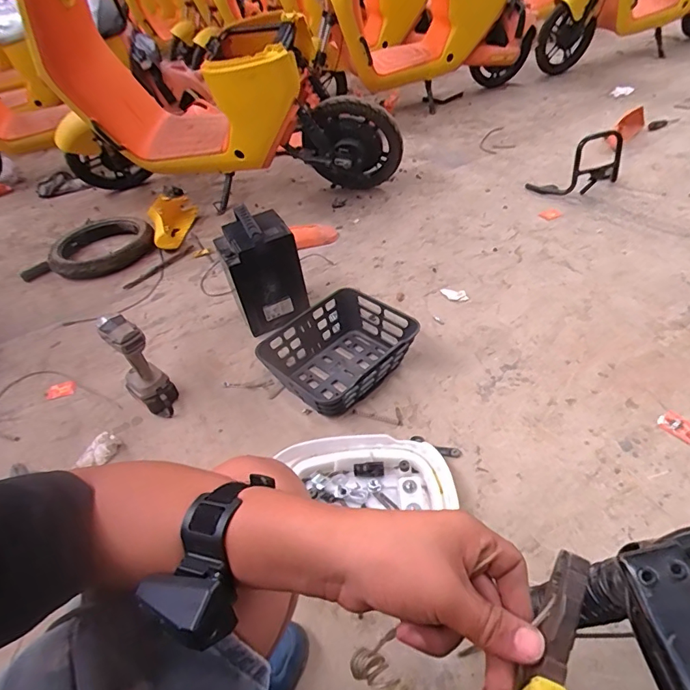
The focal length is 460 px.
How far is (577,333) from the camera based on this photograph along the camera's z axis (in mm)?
1170

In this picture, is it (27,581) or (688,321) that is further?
(688,321)

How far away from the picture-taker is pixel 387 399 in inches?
42.43

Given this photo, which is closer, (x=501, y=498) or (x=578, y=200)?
(x=501, y=498)

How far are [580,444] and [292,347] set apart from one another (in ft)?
2.248

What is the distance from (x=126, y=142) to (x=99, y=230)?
15.53 inches

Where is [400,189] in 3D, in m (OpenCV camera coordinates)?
(0.232, -0.657, 1.918)

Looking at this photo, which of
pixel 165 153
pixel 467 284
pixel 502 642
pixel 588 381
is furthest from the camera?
pixel 165 153

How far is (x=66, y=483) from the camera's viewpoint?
0.332 meters

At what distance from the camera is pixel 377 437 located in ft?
3.108

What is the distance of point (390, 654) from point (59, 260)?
1556 millimetres

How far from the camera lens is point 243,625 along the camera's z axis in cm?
36.8

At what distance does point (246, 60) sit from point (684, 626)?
159.7 centimetres

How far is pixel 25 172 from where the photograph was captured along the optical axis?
2.233 m

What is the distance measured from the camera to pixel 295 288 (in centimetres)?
123.6

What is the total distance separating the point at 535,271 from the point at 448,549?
4.282 ft

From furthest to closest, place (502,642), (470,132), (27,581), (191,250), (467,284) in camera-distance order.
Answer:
(470,132) > (191,250) > (467,284) > (27,581) > (502,642)

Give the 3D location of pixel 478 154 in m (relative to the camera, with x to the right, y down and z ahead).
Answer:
(0.652, -0.932, 2.228)

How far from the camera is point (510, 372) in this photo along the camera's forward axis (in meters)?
1.100

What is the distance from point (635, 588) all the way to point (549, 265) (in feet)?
4.314

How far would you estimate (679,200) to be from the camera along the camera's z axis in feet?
5.437

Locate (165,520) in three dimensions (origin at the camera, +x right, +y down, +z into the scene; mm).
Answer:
(-133, 130, 337)
